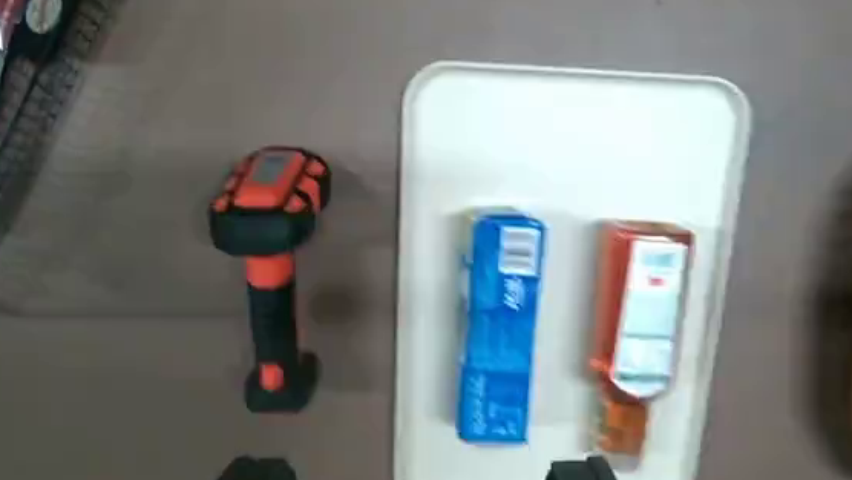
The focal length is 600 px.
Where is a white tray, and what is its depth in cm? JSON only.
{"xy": [578, 140], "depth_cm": 46.5}
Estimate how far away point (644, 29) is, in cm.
44.6
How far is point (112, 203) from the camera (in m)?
0.47
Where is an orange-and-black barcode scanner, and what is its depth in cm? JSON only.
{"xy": [273, 270], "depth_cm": 40.4}
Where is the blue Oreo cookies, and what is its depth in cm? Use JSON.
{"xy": [497, 325], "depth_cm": 44.2}
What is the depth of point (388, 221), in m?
0.48
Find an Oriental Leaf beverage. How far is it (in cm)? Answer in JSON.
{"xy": [639, 333], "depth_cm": 44.0}
